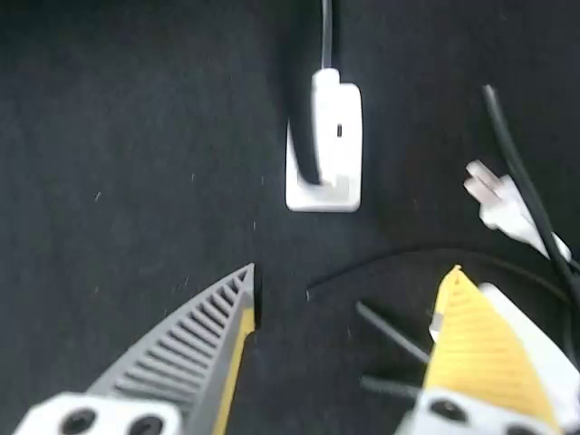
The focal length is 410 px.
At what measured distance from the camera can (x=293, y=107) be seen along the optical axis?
0.17 metres

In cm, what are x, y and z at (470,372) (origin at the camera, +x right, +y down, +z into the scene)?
(3.8, 3.2, 8.4)

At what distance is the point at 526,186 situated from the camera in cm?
16.9

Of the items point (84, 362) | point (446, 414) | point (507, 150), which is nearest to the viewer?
point (446, 414)

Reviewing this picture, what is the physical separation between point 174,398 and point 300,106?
125 millimetres

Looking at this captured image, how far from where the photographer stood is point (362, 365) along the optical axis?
0.18 m

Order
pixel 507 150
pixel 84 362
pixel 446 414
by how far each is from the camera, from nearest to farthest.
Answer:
pixel 446 414 → pixel 507 150 → pixel 84 362

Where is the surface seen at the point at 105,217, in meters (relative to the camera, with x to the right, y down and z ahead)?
(-0.077, 0.003, 0.181)

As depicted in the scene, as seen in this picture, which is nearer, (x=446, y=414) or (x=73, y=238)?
(x=446, y=414)

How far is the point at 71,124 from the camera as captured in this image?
178mm

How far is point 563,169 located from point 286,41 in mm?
125

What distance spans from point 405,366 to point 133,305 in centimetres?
12.3

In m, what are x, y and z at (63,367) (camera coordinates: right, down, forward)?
(-0.099, 0.071, 0.189)

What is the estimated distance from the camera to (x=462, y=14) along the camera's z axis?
0.17m

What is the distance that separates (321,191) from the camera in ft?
0.55

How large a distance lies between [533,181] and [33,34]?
0.718 ft

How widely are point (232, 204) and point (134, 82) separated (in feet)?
0.21

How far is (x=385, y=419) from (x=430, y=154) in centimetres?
11.8

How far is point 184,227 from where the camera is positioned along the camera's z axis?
18.0 cm

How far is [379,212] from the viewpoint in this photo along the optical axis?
17.4cm

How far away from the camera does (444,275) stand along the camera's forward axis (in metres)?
0.18

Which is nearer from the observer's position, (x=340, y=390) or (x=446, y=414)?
(x=446, y=414)
